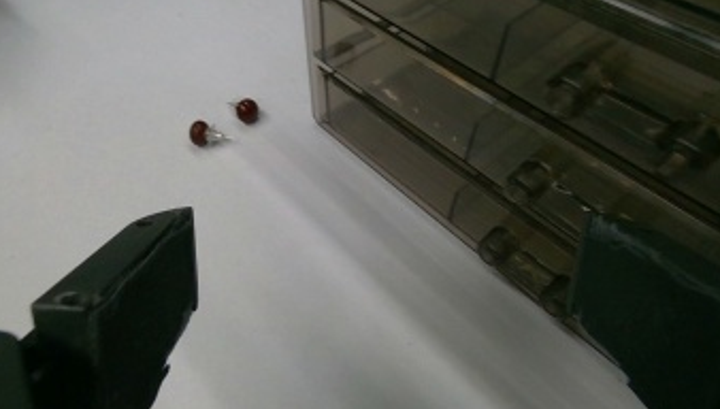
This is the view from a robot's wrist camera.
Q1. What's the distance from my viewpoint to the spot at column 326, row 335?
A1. 162 mm.

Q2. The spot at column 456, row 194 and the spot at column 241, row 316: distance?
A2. 89 mm.

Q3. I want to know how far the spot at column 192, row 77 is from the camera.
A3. 239 mm.

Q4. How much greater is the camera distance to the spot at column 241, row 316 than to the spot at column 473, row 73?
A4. 32 mm.

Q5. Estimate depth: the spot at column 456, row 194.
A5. 169 mm.

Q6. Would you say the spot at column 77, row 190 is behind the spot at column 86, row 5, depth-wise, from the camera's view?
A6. No.

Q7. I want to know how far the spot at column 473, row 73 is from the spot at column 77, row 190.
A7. 174 mm.

